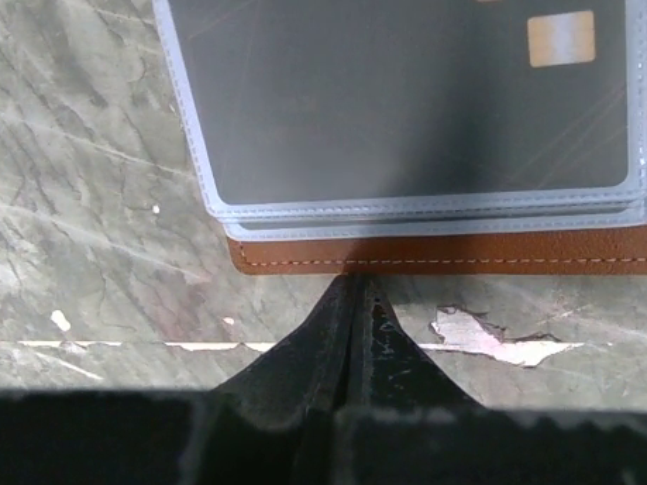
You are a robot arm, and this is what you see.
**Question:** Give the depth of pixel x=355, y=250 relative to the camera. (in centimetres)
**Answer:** 14 centimetres

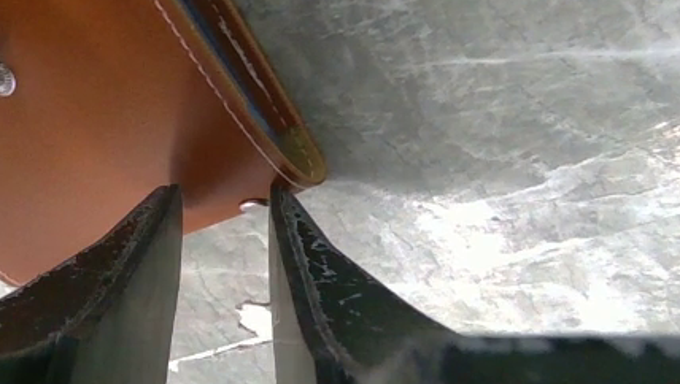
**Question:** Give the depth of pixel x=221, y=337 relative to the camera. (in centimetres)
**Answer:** 19 centimetres

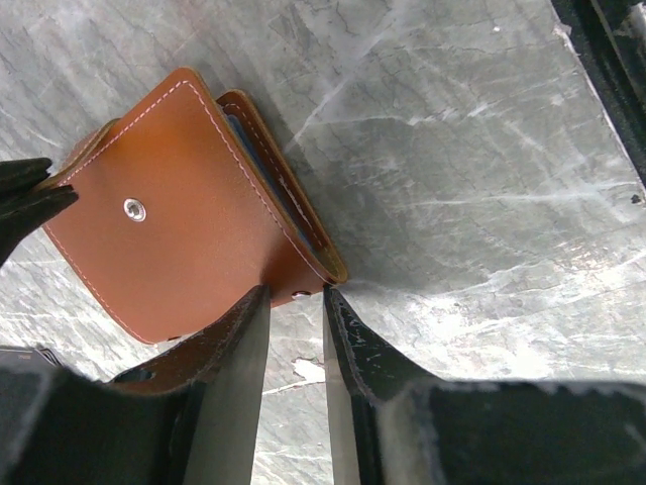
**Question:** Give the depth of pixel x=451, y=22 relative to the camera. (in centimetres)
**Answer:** 11 centimetres

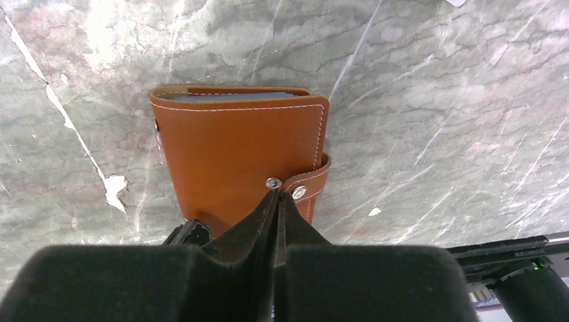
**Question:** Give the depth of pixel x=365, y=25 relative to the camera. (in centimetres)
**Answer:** 13 centimetres

